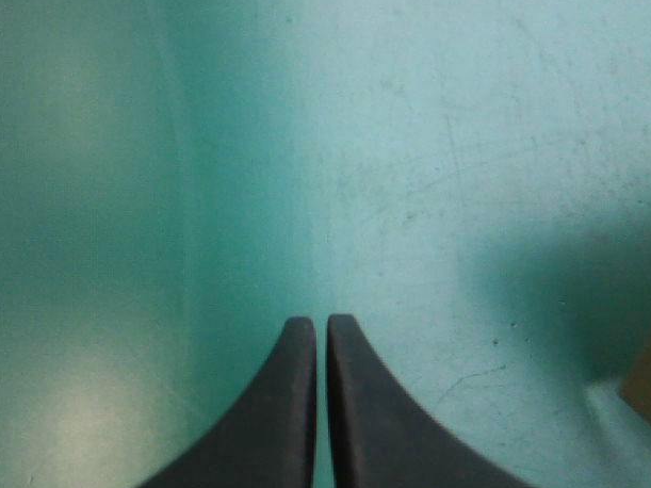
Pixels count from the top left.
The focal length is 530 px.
[INFO] point (x=84, y=119) observed depth: 0.304 m
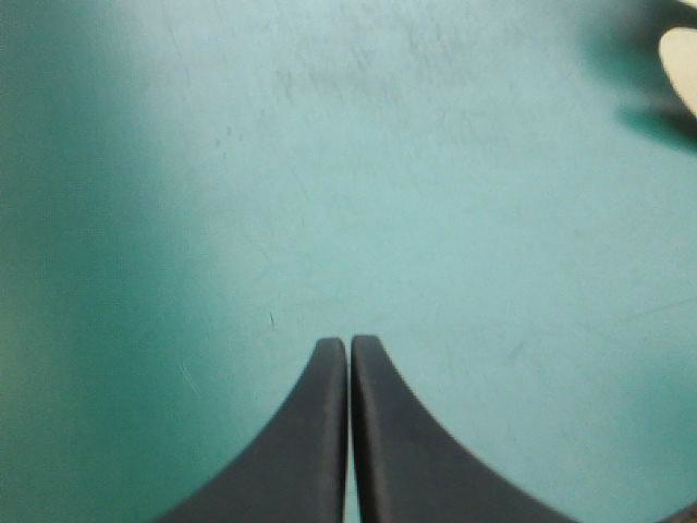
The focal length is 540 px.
[INFO] point (x=509, y=387) observed depth: 0.306 m
